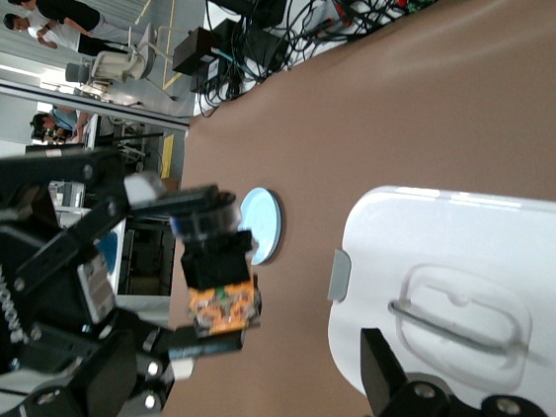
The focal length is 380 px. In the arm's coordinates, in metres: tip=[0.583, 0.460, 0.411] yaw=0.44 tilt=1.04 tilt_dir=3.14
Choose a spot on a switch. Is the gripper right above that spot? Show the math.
Switch: at (219, 290)
Going straight down, the gripper lands at: (530, 314)
Error right in the picture ≈ -0.002 m
Error up in the picture ≈ 0.020 m
Picture right, in the arm's axes = (cos(yaw), sin(yaw)) = (cos(0.44), sin(0.44)) = (0.905, 0.426)
Picture up, in the arm's axes = (-sin(yaw), cos(yaw)) = (-0.426, 0.905)
Move = error right × picture right + error up × picture up = -0.002 × (0.905, 0.426) + 0.020 × (-0.426, 0.905) = (-0.010, 0.017) m
Goal = tip + move = (0.583, 0.460) + (-0.010, 0.017) = (0.573, 0.477) m
Length of the move = √((-0.010)² + 0.017²) = 0.01972 m
Lined up (within 0.02 m)? 0.01972 < 0.02, so yes
